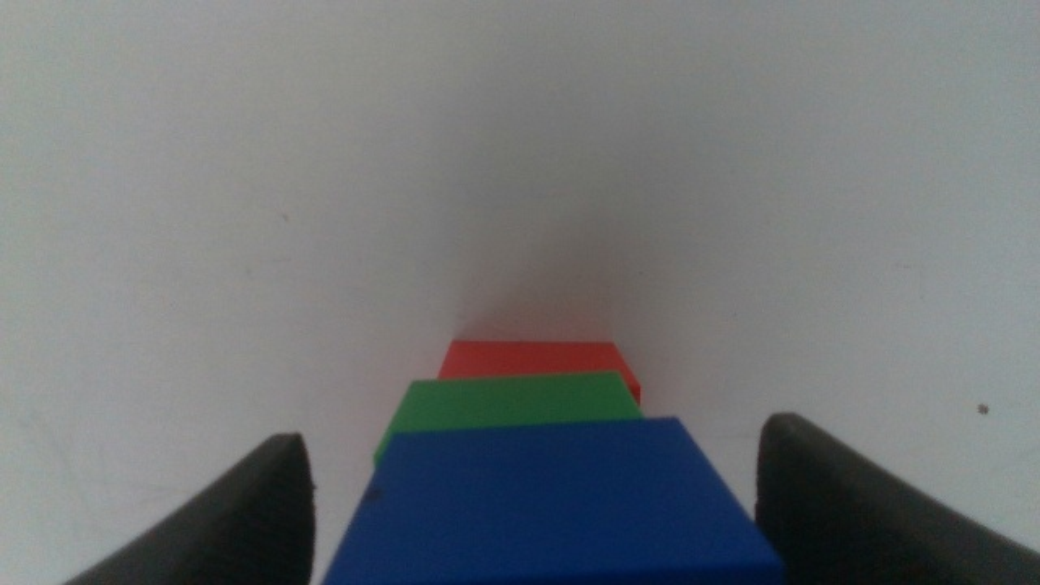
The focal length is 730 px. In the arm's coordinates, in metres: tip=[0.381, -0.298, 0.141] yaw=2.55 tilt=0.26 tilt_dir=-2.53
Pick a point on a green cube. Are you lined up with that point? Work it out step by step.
Green cube: at (478, 403)
Going straight down, the gripper lands at: (544, 483)
Error right in the picture ~ -0.008 m
Error up in the picture ~ 0.002 m
Picture right, in the arm's axes = (cos(yaw), sin(yaw)) = (cos(2.55), sin(2.55)) = (-0.830, 0.558)
Picture up, in the arm's axes = (-sin(yaw), cos(yaw)) = (-0.558, -0.830)
Move = error right * picture right + error up * picture up = -0.008 * (-0.830, 0.558) + 0.002 * (-0.558, -0.830) = (0.006, -0.006) m
Target = tip + move = (0.381, -0.298) + (0.006, -0.006) = (0.387, -0.304) m
Distance to move = sqrt(0.006**2 + (-0.006)**2) = 0.008 m
Lined up (within 0.02 m)? 0.008 < 0.02, so yes
